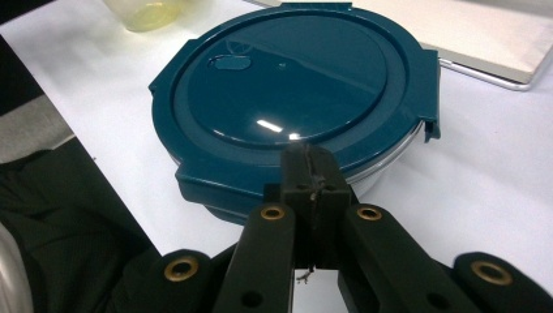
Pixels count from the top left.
Which one is less deep in the scene, the spot at pixel (196,18) or the spot at pixel (549,157)? -> spot at pixel (549,157)
Tell me the distance from the viewpoint to the spot at pixel (334,142). I need it in inches. Leave out the unit. -> 4.6
Is the spot at pixel (221,69) out past 11 in from the camera? -> No
Measure how far the spot at pixel (221,69) and the spot at pixel (334,142) are from each other. I need it in inches. Leave out the unit. -> 3.6
Say how far the spot at pixel (449,209) is from the spot at pixel (549,157). I need it in inches. Leave out the unit. -> 2.9
Which is closer: the spot at pixel (82,63), the spot at pixel (449,209)? -> spot at pixel (449,209)
What depth does the camera see the spot at pixel (120,146) at? I need it in inches. Leave out the unit. -> 9.3
